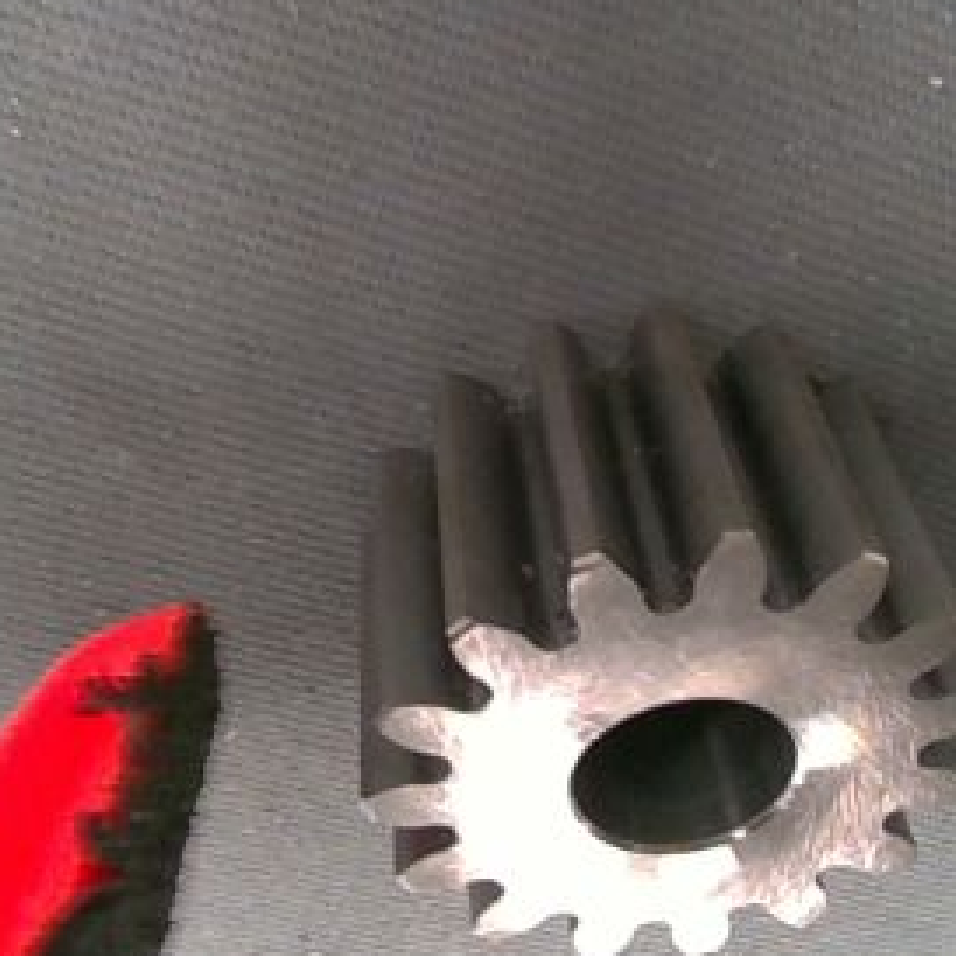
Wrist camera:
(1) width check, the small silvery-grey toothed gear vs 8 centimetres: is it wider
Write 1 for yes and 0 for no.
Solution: 0
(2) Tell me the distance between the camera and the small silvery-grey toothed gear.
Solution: 8.1 centimetres
